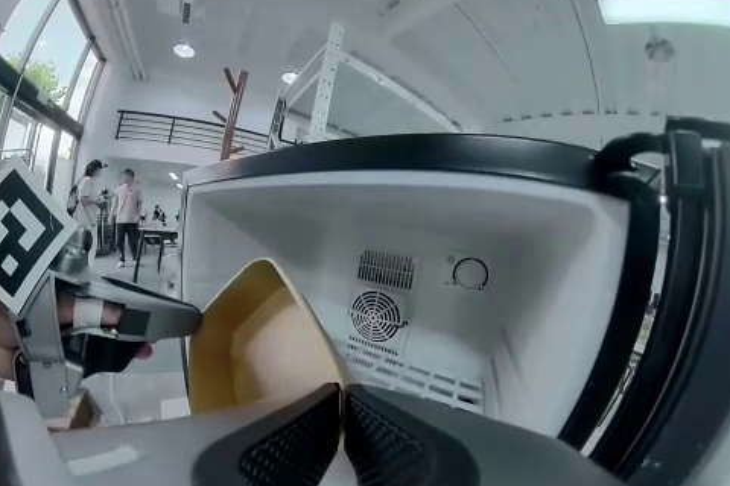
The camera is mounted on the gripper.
**Does the round fan grille measure wider than 180 mm across?
A) Yes
B) No**
B

**How far from the camera would you say the round fan grille is?
A) 1055 mm
B) 343 mm
C) 602 mm**
B

